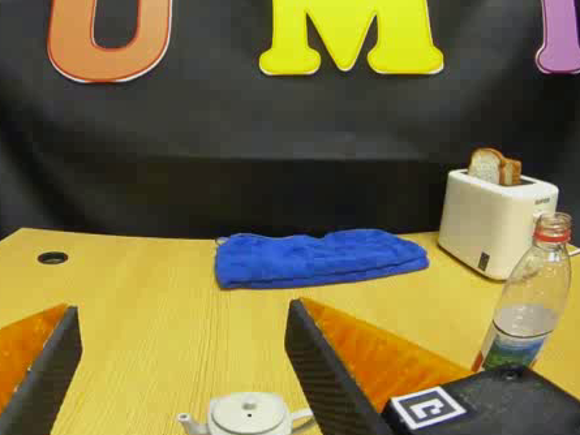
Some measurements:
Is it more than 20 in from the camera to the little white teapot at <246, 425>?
No
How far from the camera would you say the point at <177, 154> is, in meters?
0.75 m
